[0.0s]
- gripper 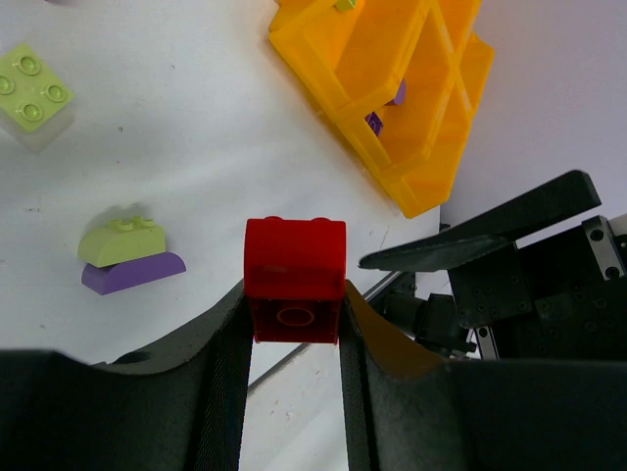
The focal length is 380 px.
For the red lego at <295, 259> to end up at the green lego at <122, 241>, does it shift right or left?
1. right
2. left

2. left

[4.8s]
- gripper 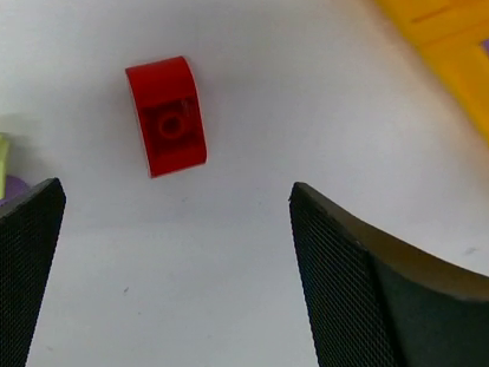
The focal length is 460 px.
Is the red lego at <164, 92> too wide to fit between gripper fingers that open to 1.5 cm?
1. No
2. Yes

2. Yes

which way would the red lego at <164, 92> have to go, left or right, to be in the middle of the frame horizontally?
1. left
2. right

2. right

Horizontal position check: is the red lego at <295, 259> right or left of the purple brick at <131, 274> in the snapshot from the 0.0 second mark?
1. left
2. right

2. right

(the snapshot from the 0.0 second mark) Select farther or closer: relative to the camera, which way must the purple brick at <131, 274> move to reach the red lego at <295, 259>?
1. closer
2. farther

1. closer

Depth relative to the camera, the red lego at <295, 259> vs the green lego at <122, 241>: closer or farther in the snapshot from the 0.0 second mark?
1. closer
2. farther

1. closer

